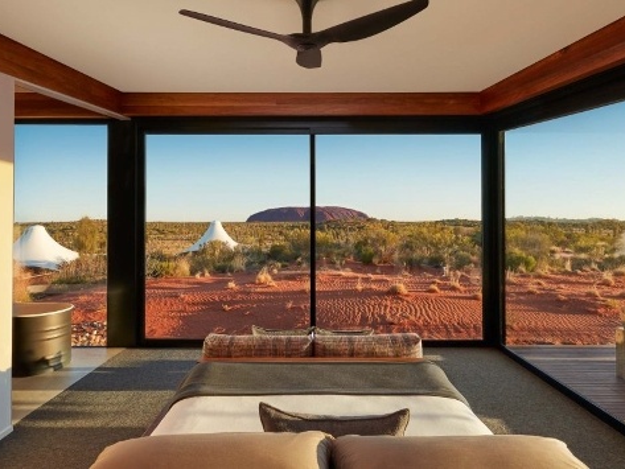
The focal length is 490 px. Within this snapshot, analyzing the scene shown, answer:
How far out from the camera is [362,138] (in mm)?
5422

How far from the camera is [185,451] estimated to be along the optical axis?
1.41 metres

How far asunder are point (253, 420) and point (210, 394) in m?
0.39

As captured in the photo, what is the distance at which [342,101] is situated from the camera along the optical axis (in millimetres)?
5125

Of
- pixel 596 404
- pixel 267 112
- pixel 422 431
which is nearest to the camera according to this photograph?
pixel 422 431

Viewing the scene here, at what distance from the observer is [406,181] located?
18.3 feet

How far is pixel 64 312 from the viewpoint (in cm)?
466

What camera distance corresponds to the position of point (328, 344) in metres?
3.05

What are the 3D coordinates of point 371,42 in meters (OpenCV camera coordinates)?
(0.42, -1.34, 3.43)

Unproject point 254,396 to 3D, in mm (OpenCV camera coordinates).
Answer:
(-289, 806, 2435)

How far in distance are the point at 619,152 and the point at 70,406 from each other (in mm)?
4462

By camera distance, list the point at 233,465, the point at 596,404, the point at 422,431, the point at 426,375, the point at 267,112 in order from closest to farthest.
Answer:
the point at 233,465, the point at 422,431, the point at 426,375, the point at 596,404, the point at 267,112

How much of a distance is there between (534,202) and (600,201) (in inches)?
34.8

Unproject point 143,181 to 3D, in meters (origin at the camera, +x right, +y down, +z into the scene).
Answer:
(-1.85, -0.58, 5.36)

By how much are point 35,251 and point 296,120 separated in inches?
126

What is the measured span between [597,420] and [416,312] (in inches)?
91.6

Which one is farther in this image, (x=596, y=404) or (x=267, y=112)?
(x=267, y=112)

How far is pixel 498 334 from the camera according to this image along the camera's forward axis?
208 inches

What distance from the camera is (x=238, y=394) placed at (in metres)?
2.45

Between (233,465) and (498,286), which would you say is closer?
(233,465)

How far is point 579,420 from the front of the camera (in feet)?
11.5

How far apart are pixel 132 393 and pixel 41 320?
122 cm

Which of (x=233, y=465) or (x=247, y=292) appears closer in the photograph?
(x=233, y=465)
